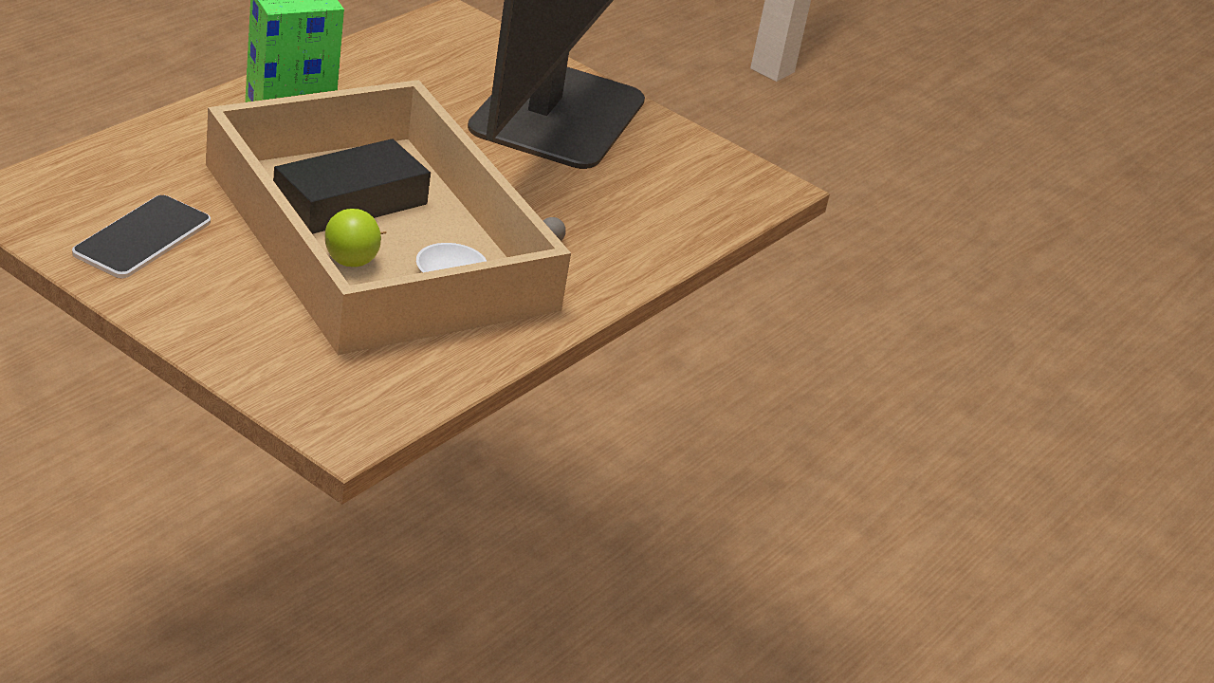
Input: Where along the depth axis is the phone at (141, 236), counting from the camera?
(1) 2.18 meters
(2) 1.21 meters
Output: (1) 2.18 meters
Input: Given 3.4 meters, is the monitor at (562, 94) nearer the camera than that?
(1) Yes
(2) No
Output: (1) Yes
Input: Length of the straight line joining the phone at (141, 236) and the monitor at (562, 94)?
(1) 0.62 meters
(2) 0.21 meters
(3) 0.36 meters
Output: (1) 0.62 meters
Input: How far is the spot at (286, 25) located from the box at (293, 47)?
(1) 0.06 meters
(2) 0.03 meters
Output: (2) 0.03 meters
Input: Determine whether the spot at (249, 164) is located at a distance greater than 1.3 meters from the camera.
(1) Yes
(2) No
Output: (1) Yes
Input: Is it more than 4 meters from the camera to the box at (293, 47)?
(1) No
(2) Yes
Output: (1) No
